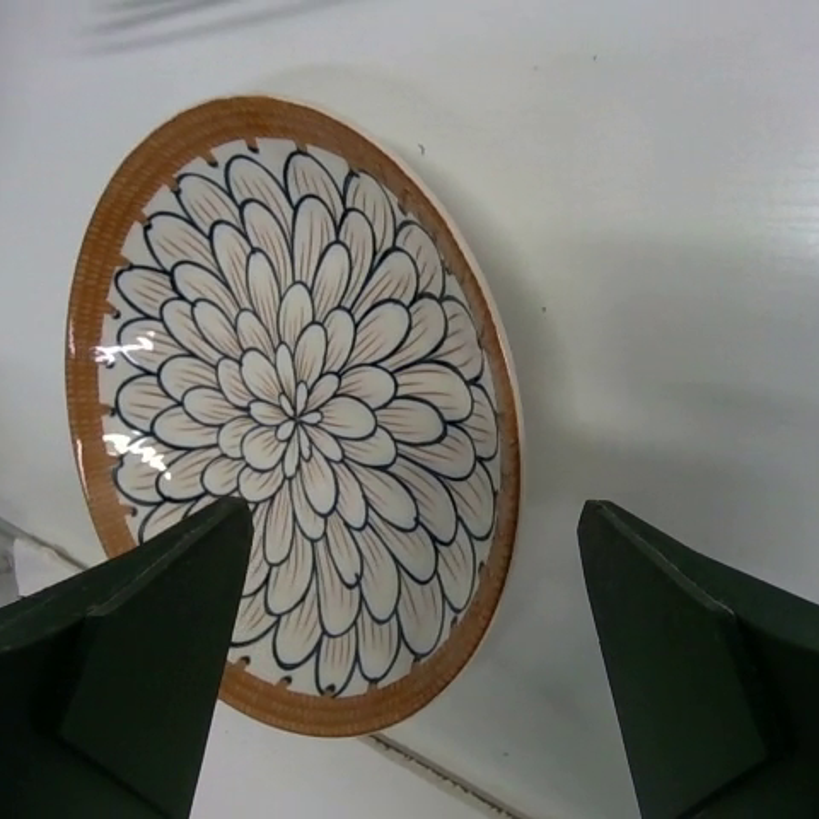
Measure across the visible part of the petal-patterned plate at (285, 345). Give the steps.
Real size ≈ 19.1 cm
Opposite edges: (215, 101), (373, 731)
Size in pixels = sqrt((373 - 215)^2 + (731 - 101)^2) = 650 px
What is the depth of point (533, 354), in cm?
19.1
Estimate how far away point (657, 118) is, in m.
0.163
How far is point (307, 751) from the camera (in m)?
0.264
